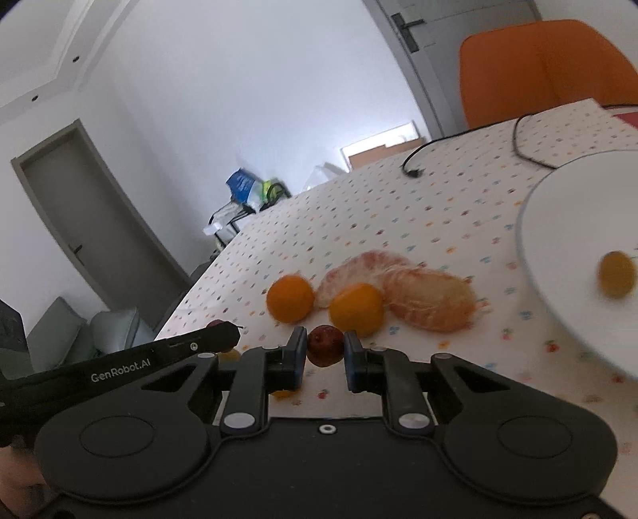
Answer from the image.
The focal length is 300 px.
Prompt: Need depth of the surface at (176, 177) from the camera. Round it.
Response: 2.1 m.

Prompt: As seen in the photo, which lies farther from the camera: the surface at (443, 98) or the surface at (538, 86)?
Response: The surface at (443, 98).

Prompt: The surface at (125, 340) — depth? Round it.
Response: 1.3 m.

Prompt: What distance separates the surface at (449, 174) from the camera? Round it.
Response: 0.3 m.

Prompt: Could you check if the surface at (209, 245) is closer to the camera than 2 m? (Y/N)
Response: N.

